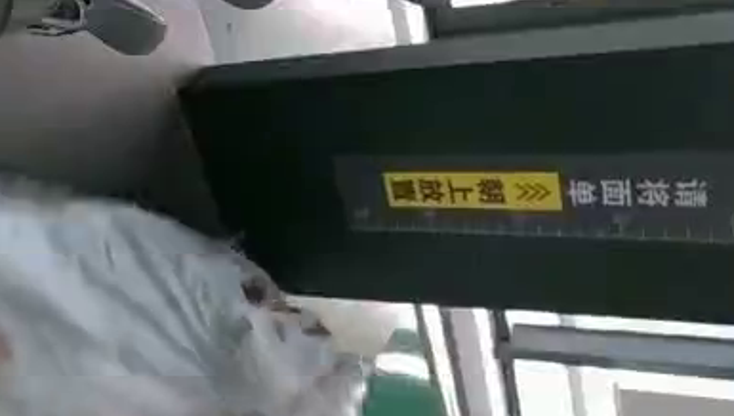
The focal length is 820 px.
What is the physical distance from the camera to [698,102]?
0.351 m

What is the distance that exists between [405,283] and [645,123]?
0.157 metres

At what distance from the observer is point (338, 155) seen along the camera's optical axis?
1.433ft

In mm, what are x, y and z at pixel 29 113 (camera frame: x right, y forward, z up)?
(-159, 367, 44)

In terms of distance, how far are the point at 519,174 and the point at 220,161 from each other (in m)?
0.174

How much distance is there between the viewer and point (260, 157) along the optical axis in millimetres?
458

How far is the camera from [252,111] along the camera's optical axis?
0.445 m

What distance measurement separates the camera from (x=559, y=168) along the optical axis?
0.390 meters

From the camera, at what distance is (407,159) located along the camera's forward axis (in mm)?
421

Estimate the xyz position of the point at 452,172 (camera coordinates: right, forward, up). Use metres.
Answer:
(0.041, 0.414, 0.018)

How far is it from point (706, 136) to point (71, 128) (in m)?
0.288

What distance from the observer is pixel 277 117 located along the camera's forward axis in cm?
44.0

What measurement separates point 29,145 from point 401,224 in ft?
0.638

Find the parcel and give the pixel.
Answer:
[79, 394]

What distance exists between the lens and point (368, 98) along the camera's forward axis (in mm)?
413
